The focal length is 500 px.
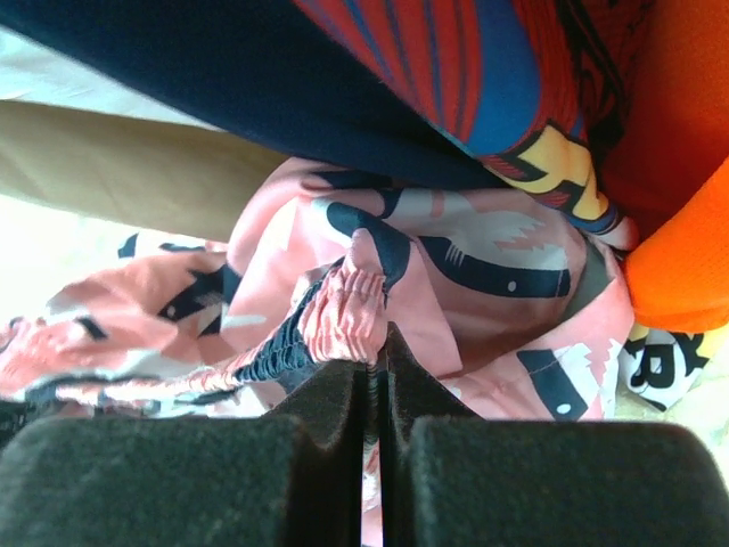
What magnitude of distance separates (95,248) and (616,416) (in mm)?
456

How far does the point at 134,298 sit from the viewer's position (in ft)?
0.771

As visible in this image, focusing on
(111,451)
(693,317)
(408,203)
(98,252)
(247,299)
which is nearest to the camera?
(111,451)

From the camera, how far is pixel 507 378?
17.0cm

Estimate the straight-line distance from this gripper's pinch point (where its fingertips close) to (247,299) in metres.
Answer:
0.065

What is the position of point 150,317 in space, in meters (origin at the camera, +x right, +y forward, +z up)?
(-0.098, 0.229, -0.020)

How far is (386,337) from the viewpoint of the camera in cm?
12.9

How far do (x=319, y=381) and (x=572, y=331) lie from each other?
0.116 m

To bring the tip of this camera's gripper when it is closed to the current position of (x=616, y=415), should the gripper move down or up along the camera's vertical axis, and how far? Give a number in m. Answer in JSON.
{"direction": "down", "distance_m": 0.060}

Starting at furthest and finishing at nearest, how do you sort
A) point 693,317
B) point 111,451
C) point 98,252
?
point 98,252
point 693,317
point 111,451

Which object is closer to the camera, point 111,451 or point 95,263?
point 111,451

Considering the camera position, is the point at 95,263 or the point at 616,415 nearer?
the point at 616,415

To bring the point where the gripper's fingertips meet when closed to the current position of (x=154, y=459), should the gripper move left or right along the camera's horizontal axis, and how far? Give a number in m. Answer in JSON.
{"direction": "left", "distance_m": 0.017}

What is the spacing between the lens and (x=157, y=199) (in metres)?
0.206

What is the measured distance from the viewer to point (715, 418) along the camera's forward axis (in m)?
0.252

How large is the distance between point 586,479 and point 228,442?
24mm

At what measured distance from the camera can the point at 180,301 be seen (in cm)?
24.1

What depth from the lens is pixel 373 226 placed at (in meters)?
0.155

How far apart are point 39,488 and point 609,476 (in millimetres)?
37

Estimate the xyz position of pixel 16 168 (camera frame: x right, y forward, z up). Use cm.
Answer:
(-11.4, 16.5, 3.5)

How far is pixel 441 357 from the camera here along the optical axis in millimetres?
158

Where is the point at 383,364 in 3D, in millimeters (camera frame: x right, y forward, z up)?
(4, 109, -20)

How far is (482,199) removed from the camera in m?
0.174

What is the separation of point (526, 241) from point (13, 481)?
16.9 centimetres

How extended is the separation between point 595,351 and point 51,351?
222 mm

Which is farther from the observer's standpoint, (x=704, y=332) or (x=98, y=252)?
(x=98, y=252)

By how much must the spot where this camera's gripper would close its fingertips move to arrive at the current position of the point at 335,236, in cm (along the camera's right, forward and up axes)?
(-1.2, 0.7, 2.9)
